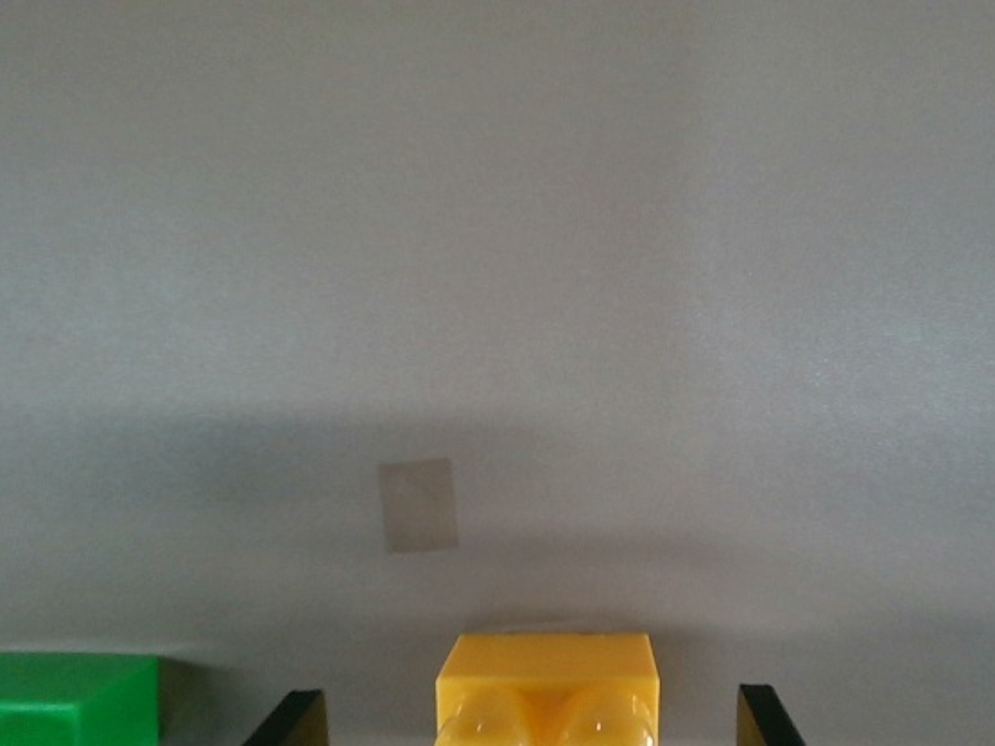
<question>Numbering the items starting from the image's right edge, which gets number 1, the green brick at <74, 725> or the yellow block at <547, 725>?</question>
<answer>the yellow block</answer>
<question>If the yellow block at <547, 725> were packed so it is in the same image column as the green brick at <74, 725>, would that mean pushing it right?</question>
<answer>no</answer>
